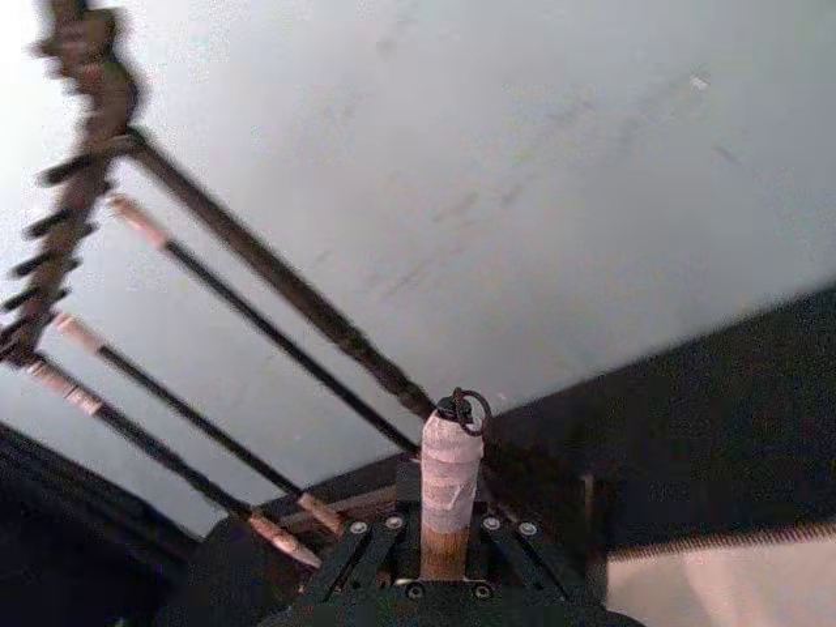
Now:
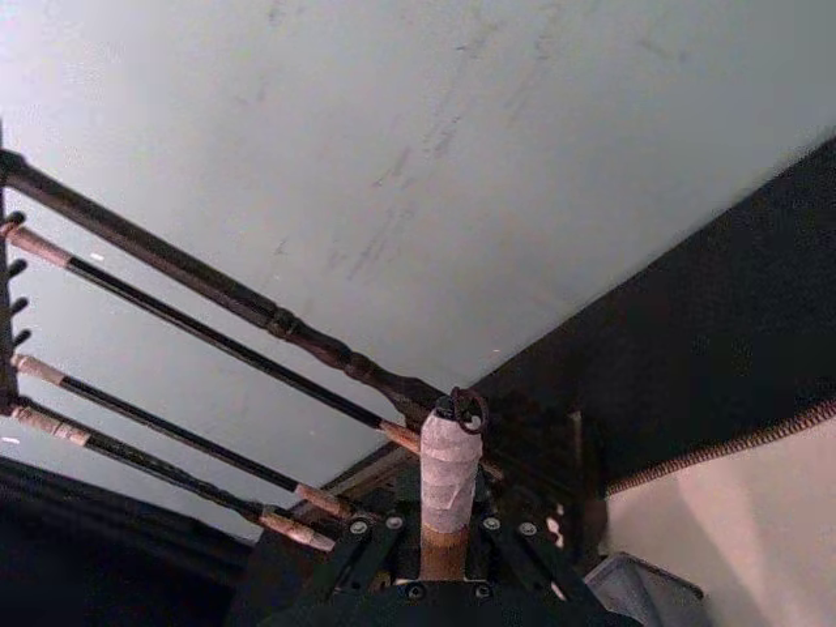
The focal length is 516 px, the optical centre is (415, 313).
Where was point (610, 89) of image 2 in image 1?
[680, 183]
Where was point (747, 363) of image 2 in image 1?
[766, 463]
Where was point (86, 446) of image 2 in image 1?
[96, 416]
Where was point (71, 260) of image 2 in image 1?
[167, 245]
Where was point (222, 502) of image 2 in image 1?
[213, 496]
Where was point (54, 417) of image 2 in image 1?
[66, 379]
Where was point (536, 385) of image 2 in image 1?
[542, 439]
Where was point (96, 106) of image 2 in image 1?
[181, 87]
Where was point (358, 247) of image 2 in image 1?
[399, 273]
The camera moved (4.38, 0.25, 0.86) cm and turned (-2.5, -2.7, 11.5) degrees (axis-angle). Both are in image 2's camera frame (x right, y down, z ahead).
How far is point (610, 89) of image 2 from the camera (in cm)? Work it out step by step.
In image 1: (680, 183)
Lens distortion: small
With the camera's turn undone = (680, 183) rotated by (2.5, 2.7, -11.5) degrees = (680, 100)
Disparity in x = 680 − 610 = 70 px
Pixels from centre = 680 − 415 = 265 px
Depth = (focal length × move right − pixels from centre × move ahead) / disparity = (516 × 4.38 − 265 × 0.86) / 70 = (2260.08 − 227.9) / 70 = 2032.18 / 70 = 29.0 cm
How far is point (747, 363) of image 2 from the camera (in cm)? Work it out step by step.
In image 1: (766, 463)
Lens distortion: small
With the camera's turn undone = (766, 463) rotated by (2.5, 2.7, -11.5) degrees = (821, 367)
Disparity in x = 821 − 747 = 74 px
Pixels from centre = 821 − 415 = 406 px
Depth = (focal length × move right − pixels from centre × move ahead) / disparity = (516 × 4.38 − 406 × 0.86) / 74 = (2260.08 − 349.16) / 74 = 1910.92 / 74 = 25.8 cm
